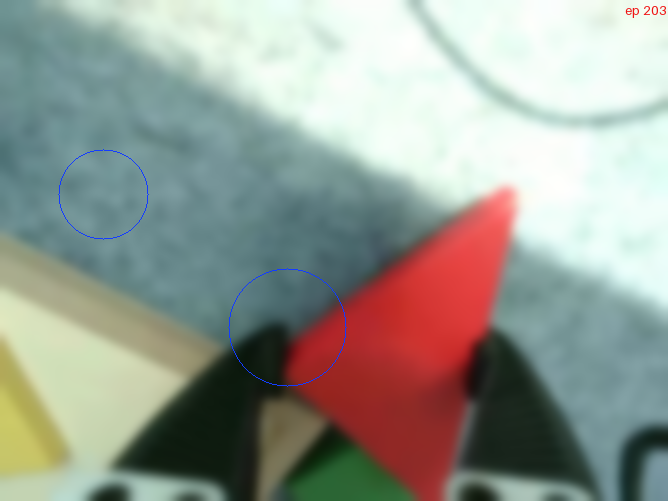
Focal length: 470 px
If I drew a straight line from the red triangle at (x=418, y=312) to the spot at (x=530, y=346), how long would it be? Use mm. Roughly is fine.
Looks like 46 mm.
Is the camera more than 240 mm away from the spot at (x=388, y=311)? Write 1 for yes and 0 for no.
0
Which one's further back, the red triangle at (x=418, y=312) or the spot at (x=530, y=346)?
The spot at (x=530, y=346), I'd say.
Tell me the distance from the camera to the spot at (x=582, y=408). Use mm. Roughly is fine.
Somewhere near 146 mm.
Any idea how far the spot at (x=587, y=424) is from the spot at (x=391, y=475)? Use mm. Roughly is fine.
I get 64 mm.
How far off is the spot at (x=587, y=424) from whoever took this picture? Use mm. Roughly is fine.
Estimated at 148 mm.
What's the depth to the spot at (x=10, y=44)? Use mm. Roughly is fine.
106 mm, roughly.
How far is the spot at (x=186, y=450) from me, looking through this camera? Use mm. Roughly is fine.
The depth is 81 mm.
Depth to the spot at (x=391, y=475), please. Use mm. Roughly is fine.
143 mm or so.
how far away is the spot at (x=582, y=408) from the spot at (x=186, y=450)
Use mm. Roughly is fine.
~120 mm
